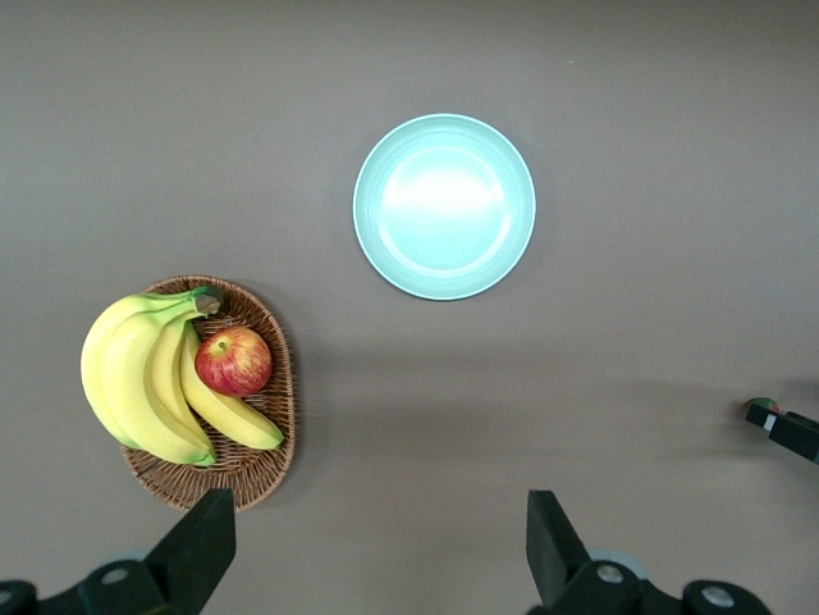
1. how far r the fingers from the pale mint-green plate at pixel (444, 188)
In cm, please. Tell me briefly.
roughly 43.5 cm
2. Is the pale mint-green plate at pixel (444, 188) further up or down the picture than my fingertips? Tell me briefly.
In the picture, the pale mint-green plate at pixel (444, 188) appears further up.
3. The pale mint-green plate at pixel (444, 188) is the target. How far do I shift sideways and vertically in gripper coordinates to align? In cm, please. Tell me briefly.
The gripper should go 4.4 cm right and 16.5 cm up.
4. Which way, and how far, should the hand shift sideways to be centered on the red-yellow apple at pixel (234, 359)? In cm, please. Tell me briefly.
Maybe 17.4 cm left.
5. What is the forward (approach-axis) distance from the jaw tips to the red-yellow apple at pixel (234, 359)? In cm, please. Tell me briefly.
It's 34.4 cm.
